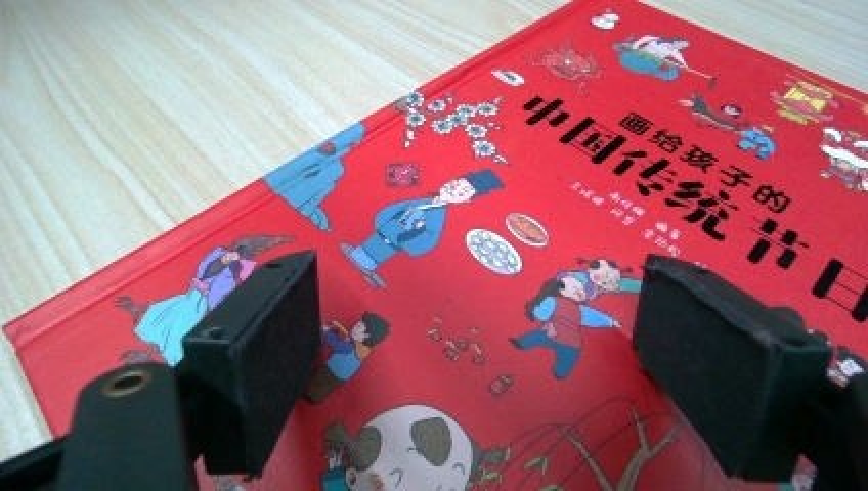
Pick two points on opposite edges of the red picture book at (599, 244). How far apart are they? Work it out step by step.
Physical size ≈ 19.2 cm
Endpoints: (148, 244), (858, 244)
Apparent size = 858 − 148 = 710 px
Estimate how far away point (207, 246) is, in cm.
11.9
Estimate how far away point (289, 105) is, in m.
0.169
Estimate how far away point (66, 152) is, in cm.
15.4
